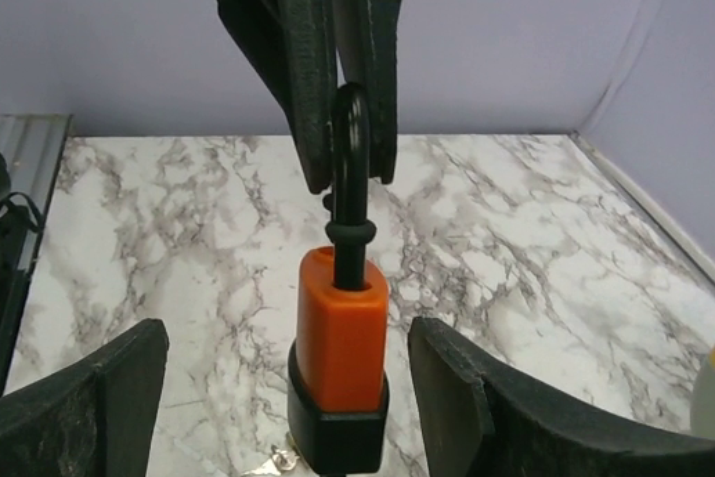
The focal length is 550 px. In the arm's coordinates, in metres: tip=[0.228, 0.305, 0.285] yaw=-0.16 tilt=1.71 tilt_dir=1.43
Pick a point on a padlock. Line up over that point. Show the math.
Padlock: at (343, 320)
Going straight down, the gripper lands at: (288, 326)
Gap right in the picture ≈ 0.009 m
Gap up in the picture ≈ -0.023 m
Picture right, in the arm's axes = (cos(yaw), sin(yaw)) = (cos(-0.16), sin(-0.16)) = (0.987, -0.159)
Picture up, in the arm's axes = (-sin(yaw), cos(yaw)) = (0.159, 0.987)
Move = gap right * picture right + gap up * picture up = 0.009 * (0.987, -0.159) + (-0.023) * (0.159, 0.987) = (0.005, -0.024) m
Target = tip + move = (0.228, 0.305) + (0.005, -0.024) = (0.233, 0.281) m
Length of the move = sqrt(0.005^2 + (-0.024)^2) = 0.025 m
Lined up before moving (within 0.02 m)? 0.025 >= 0.02, so no
